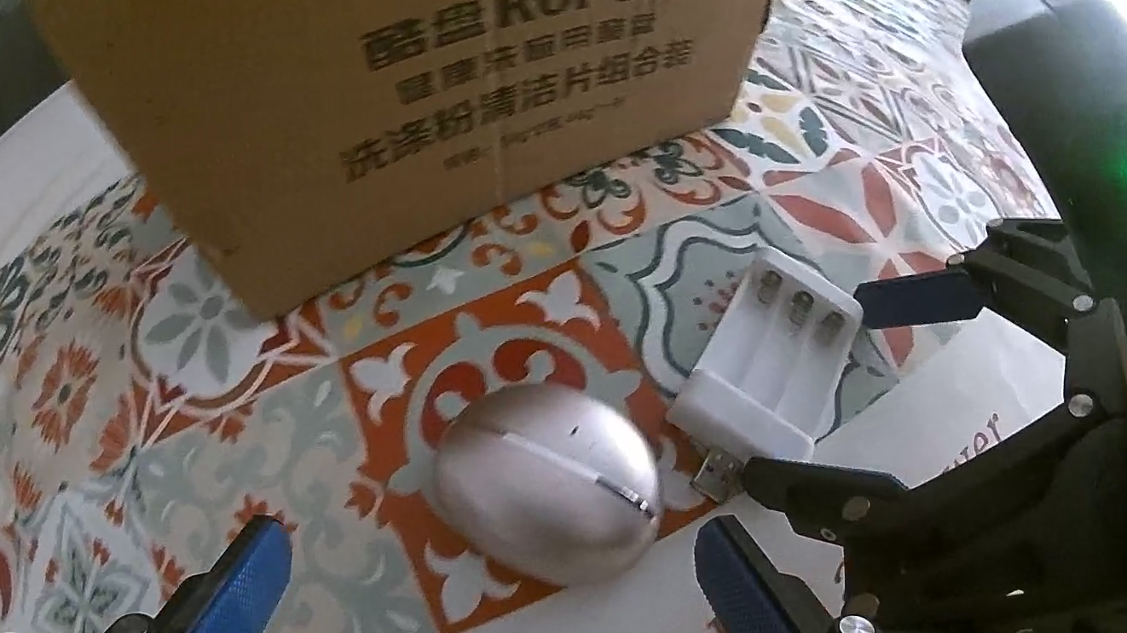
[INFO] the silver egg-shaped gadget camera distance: 12.5 centimeters
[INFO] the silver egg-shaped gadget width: 6.0 centimeters
